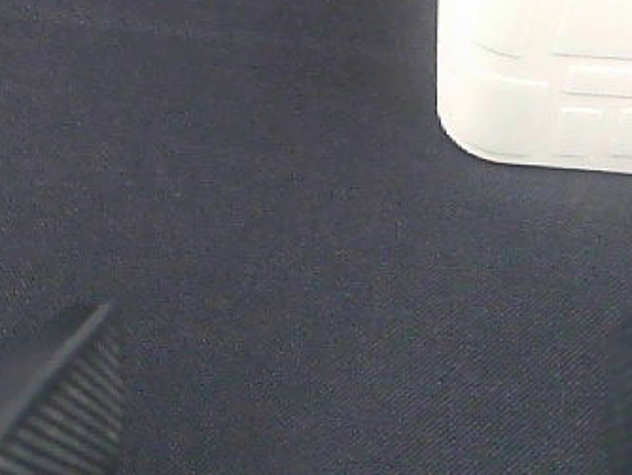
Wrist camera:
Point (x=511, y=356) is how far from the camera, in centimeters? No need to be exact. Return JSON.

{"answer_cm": 39}

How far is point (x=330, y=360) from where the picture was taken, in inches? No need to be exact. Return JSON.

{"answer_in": 16}

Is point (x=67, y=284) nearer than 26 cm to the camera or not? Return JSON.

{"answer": false}

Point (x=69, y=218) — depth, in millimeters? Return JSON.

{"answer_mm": 434}

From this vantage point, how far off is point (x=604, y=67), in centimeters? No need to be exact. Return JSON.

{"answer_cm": 37}

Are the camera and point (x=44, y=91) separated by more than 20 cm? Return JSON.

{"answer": true}

